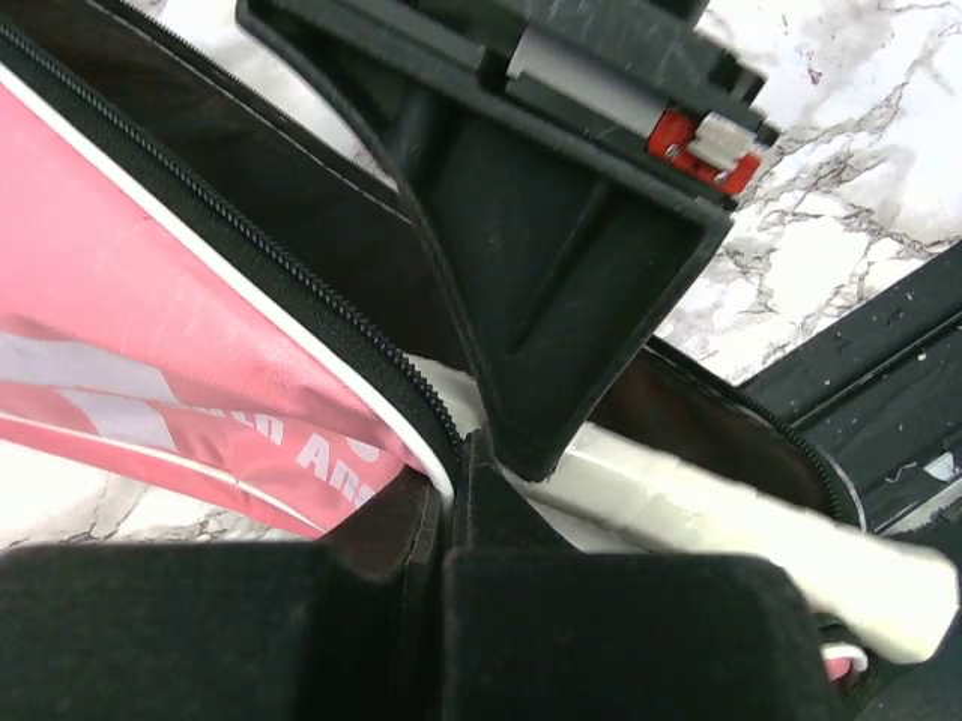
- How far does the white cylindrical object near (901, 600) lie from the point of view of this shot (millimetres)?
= 141
